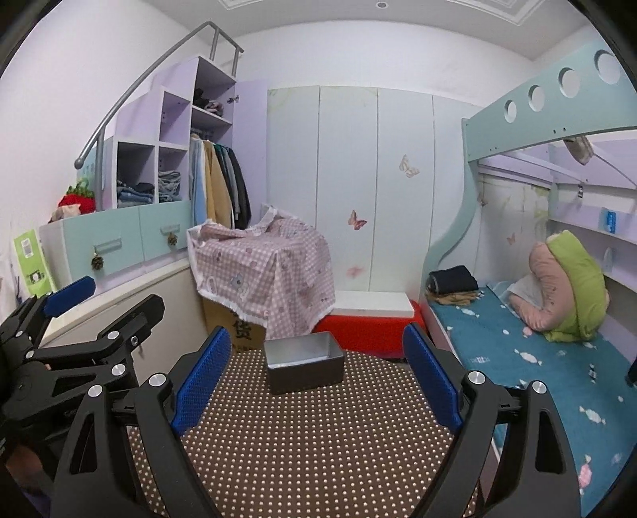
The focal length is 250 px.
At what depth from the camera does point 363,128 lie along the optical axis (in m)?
1.457

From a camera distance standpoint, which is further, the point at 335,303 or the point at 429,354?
the point at 335,303

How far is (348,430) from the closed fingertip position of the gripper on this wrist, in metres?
0.307

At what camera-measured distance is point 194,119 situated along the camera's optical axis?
1.202 m

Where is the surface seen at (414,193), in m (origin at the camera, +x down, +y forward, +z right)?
(-0.483, 1.518, 0.676)

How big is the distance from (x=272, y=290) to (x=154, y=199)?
0.690 meters

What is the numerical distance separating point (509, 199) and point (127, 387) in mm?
2066

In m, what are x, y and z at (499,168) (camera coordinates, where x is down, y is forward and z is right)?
(-0.694, 1.293, 1.331)

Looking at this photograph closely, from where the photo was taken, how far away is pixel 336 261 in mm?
1739

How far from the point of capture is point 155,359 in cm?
80.9

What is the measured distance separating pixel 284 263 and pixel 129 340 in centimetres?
93.8

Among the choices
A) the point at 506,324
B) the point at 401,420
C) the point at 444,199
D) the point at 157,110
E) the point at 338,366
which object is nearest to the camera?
the point at 401,420

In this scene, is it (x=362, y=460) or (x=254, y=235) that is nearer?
(x=362, y=460)

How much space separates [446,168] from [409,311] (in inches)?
39.43

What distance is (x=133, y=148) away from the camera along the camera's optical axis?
790mm

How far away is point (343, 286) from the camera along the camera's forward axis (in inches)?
70.07

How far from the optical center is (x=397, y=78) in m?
1.302

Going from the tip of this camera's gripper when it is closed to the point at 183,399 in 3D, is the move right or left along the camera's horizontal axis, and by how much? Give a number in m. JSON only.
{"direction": "left", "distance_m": 0.047}

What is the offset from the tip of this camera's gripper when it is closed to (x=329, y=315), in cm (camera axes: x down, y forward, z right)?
(27.1, 135.6, 9.3)

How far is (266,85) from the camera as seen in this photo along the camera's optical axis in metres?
1.397

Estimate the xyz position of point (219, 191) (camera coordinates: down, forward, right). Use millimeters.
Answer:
(-417, 1274, -532)

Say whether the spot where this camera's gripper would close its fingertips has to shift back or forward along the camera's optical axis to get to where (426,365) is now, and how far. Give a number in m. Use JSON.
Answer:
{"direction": "back", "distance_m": 0.040}

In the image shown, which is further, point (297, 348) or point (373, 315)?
point (373, 315)

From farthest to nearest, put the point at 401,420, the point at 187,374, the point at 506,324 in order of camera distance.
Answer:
the point at 506,324, the point at 401,420, the point at 187,374

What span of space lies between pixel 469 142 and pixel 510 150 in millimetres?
521

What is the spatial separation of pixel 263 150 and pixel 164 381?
5.636 feet

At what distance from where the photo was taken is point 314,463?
0.267 meters
